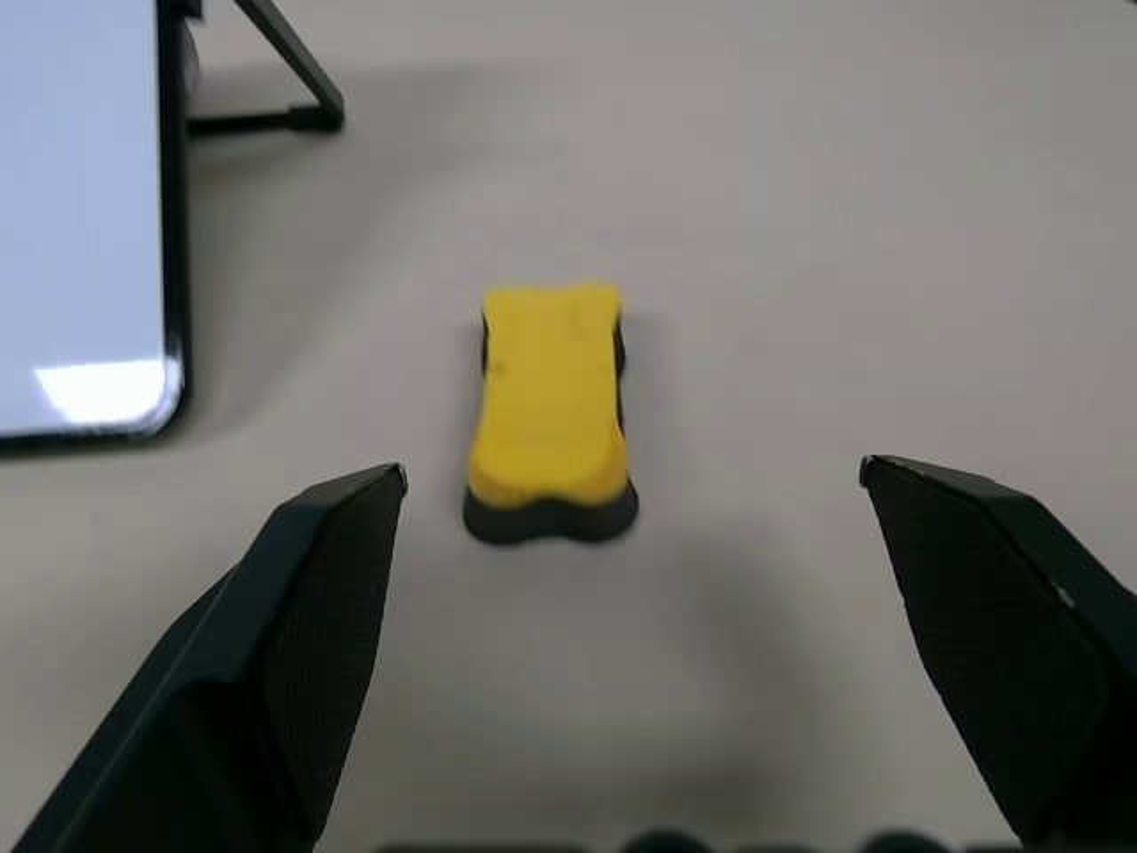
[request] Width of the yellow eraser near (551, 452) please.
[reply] That'd be about 2.9 centimetres.
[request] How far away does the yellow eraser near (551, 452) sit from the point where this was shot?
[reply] Around 14.3 centimetres.
